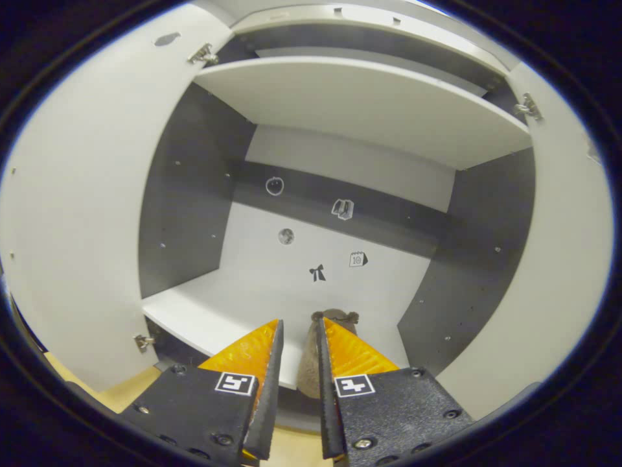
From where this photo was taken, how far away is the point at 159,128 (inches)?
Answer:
approx. 7.6 in
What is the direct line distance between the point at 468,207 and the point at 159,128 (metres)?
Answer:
approx. 0.510 m
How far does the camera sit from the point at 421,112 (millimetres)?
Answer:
approx. 205 mm
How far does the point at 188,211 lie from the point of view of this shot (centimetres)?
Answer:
approx. 33.4 cm
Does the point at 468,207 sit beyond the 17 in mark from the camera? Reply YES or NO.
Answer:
NO
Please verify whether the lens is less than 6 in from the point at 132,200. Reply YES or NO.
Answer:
NO
